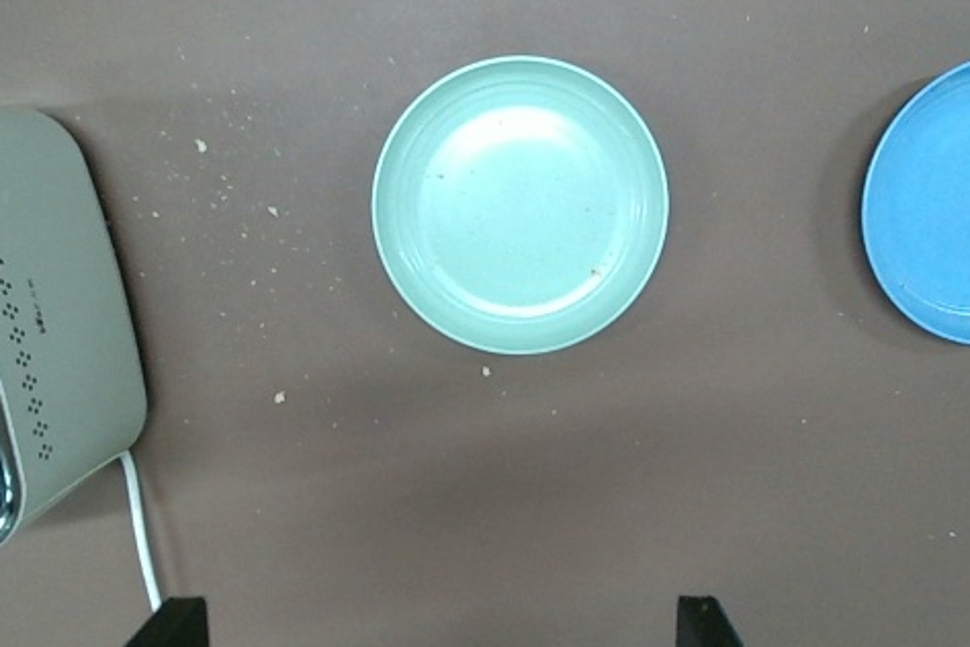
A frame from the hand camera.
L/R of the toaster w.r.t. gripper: Left
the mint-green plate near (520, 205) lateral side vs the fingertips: Right
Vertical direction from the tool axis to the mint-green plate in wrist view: Up
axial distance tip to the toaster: 263 mm
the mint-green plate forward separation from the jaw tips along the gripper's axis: 393 mm
